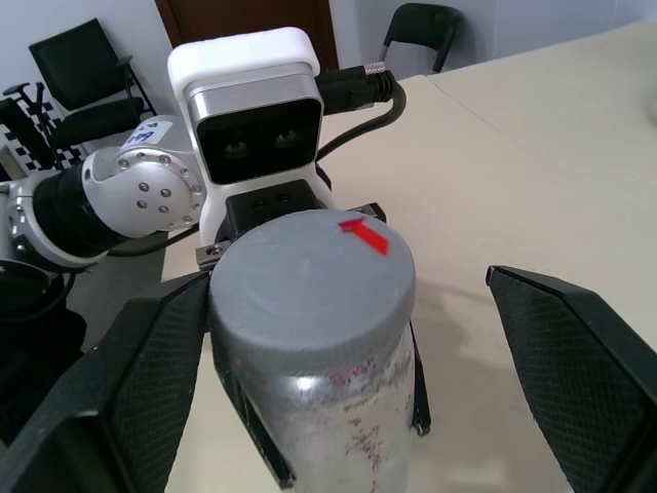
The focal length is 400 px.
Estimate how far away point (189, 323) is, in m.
0.083
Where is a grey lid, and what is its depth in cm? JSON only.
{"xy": [306, 298], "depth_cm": 8.7}
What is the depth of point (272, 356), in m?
0.080
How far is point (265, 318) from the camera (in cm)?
8.5
